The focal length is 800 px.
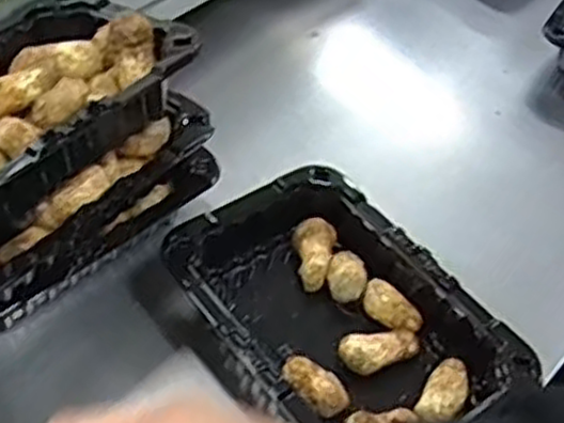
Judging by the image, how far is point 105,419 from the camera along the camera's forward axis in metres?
0.265

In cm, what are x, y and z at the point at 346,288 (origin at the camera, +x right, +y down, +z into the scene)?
(3.7, 4.5, 46.3)

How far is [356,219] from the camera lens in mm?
479

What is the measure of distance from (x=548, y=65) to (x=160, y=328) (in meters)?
0.383

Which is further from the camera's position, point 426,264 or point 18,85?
point 426,264

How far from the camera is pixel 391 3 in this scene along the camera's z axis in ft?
2.259

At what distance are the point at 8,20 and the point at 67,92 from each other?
0.320 ft

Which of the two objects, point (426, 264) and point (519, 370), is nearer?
point (519, 370)

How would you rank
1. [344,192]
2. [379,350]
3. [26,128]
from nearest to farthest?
[26,128]
[379,350]
[344,192]

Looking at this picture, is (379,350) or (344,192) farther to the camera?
(344,192)

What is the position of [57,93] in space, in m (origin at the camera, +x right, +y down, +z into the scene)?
(-0.112, -0.059, 0.396)

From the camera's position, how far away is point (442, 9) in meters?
0.680

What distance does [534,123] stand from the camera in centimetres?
60.8

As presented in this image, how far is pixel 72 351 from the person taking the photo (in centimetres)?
43.8

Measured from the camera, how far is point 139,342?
17.58 inches

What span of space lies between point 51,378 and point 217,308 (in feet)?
0.319

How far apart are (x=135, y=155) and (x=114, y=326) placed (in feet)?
0.322

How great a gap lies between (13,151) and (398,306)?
22.4cm

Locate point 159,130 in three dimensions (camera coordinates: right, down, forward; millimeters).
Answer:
(-70, -46, 455)

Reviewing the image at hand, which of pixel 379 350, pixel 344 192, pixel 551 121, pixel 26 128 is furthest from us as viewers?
pixel 551 121

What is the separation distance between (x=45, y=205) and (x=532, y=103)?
38.6cm

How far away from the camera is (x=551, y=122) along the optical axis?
1.983ft

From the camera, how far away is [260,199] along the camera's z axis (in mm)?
476
